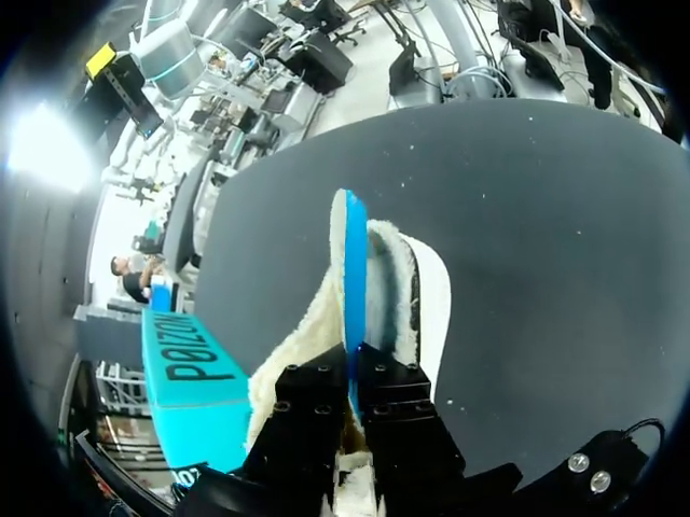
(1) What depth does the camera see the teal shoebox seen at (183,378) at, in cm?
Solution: 21 cm.
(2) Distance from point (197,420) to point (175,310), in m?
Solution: 1.14 m.
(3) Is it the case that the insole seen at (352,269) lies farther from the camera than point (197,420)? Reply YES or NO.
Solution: NO.
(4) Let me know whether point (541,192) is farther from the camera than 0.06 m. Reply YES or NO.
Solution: YES.
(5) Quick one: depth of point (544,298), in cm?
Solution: 11 cm.
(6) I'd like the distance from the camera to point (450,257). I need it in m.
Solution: 0.16 m.
